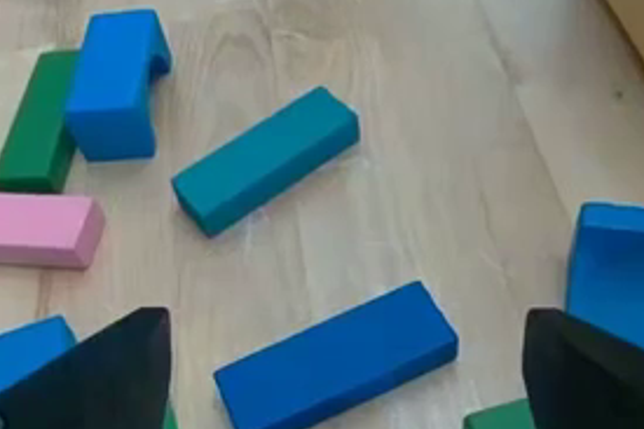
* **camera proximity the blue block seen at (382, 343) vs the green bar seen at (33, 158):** blue block
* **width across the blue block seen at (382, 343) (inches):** 1
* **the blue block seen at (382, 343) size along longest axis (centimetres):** 7
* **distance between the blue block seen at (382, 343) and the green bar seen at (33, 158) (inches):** 6
